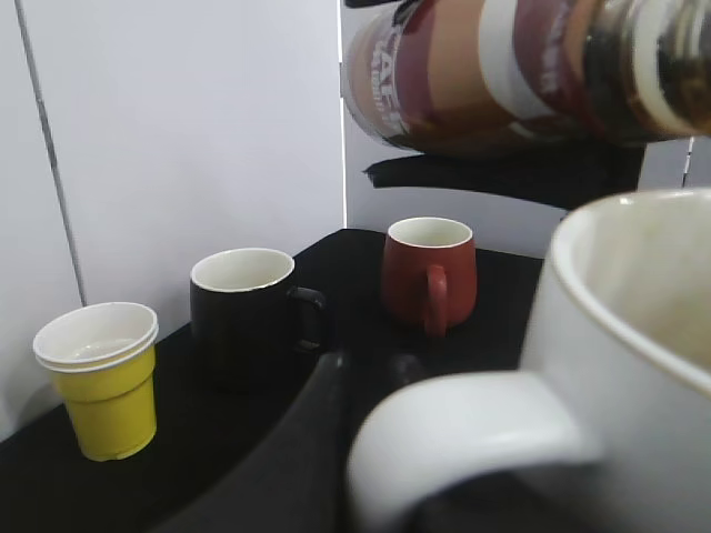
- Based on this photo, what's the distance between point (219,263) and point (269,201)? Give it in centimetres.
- about 16.5 centimetres
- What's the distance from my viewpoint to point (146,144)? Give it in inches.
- about 17.5 inches
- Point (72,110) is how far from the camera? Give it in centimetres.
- about 38.6 centimetres
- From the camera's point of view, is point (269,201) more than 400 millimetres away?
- yes
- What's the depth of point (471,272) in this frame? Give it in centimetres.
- about 49.4 centimetres
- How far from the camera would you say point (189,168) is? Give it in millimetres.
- about 490 millimetres
